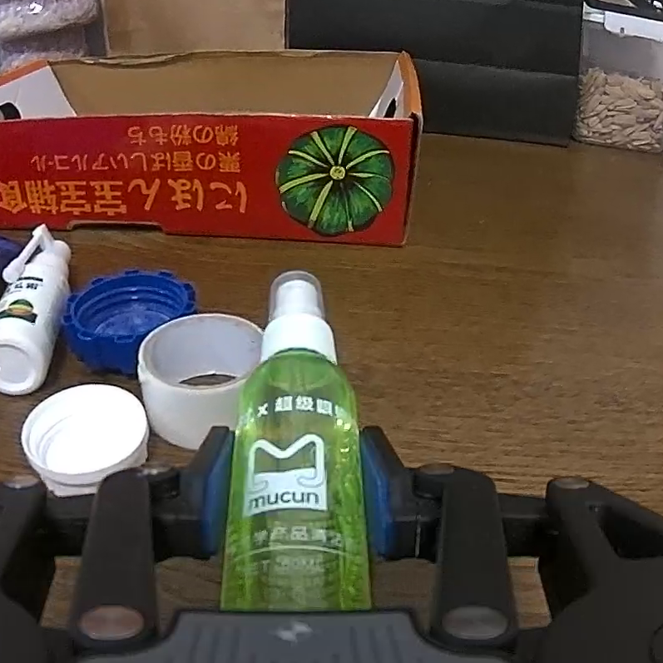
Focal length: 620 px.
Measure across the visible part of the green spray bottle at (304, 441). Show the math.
Real span: about 2.8 cm
Endpoints: (233, 441), (362, 441)
Span in the image = 362 - 233 = 129 px
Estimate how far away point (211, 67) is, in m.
0.50
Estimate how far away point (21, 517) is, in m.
0.08
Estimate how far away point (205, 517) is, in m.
0.09
